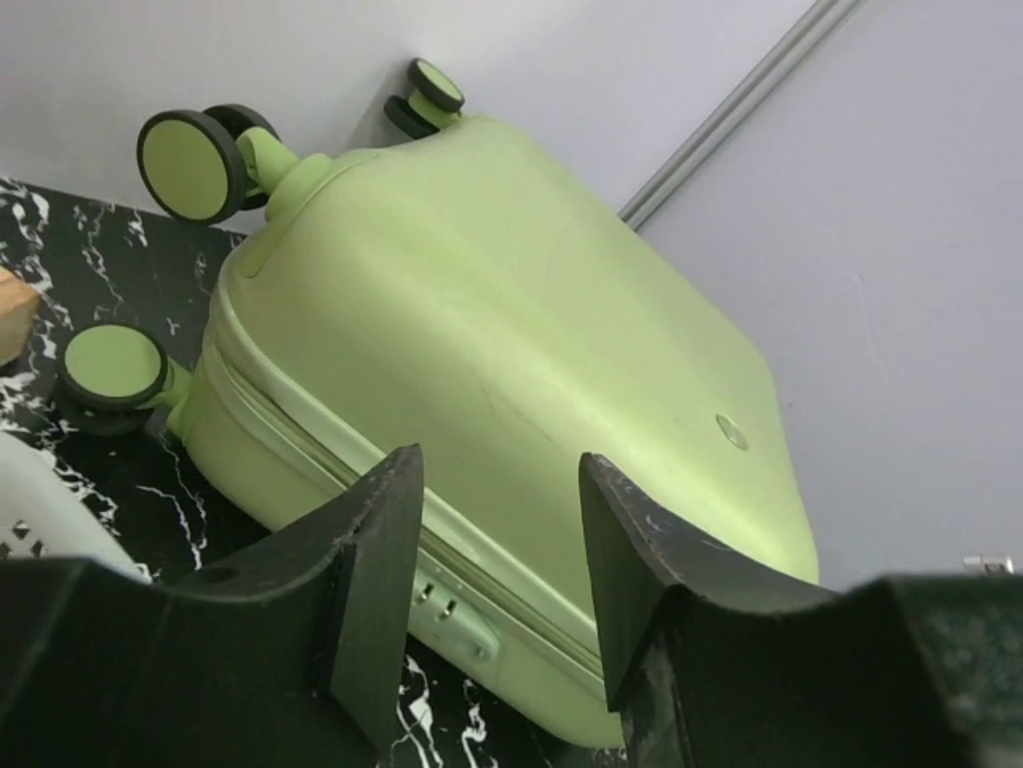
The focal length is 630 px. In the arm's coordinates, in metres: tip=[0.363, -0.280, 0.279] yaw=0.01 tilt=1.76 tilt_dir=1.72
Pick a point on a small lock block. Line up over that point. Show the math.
Small lock block: pixel (19, 303)
Where the gripper would land: (395, 573)
Offset right in the image ≈ -0.173 m
Offset up in the image ≈ 0.187 m
Image right, in the arm's axes = (cos(yaw), sin(yaw)) = (cos(0.01), sin(0.01)) = (1.000, 0.010)
Image up, in the arm's axes = (-sin(yaw), cos(yaw)) = (-0.010, 1.000)
Move = offset right × image right + offset up × image up = -0.173 × (1.000, 0.010) + 0.187 × (-0.010, 1.000) = (-0.175, 0.185) m
Goal = tip + move = (0.363, -0.280) + (-0.175, 0.185) = (0.188, -0.095) m
Length of the move = √((-0.175)² + 0.185²) = 0.255 m
Lined up to begin with (within 0.02 m)? 0.255 ≥ 0.02, so no
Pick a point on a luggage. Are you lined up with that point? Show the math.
Luggage: pixel (435, 292)
Where the gripper would land: (395, 573)
Offset right in the image ≈ -0.007 m (measured parallel to the ground, though from here the point appears right of the landing spot)
Offset up in the image ≈ 0.151 m
Image right, in the arm's axes = (cos(yaw), sin(yaw)) = (cos(0.01), sin(0.01)) = (1.000, 0.010)
Image up, in the arm's axes = (-sin(yaw), cos(yaw)) = (-0.010, 1.000)
Move = offset right × image right + offset up × image up = -0.007 × (1.000, 0.010) + 0.151 × (-0.010, 1.000) = (-0.009, 0.151) m
Goal = tip + move = (0.363, -0.280) + (-0.009, 0.151) = (0.354, -0.129) m
Length of the move = √((-0.009)² + 0.151²) = 0.151 m
Lined up (within 0.02 m)? 0.151 ≥ 0.02, so no
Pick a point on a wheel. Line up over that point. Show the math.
Wheel: pixel (186, 152)
Where the gripper would land: (395, 573)
Offset right in the image ≈ -0.135 m
Offset up in the image ≈ 0.200 m
Image right, in the arm's axes = (cos(yaw), sin(yaw)) = (cos(0.01), sin(0.01)) = (1.000, 0.010)
Image up, in the arm's axes = (-sin(yaw), cos(yaw)) = (-0.010, 1.000)
Move = offset right × image right + offset up × image up = -0.135 × (1.000, 0.010) + 0.200 × (-0.010, 1.000) = (-0.137, 0.199) m
Goal = tip + move = (0.363, -0.280) + (-0.137, 0.199) = (0.226, -0.081) m
Length of the move = √((-0.137)² + 0.199²) = 0.242 m
Lined up to begin with (within 0.02 m)? 0.242 ≥ 0.02, so no
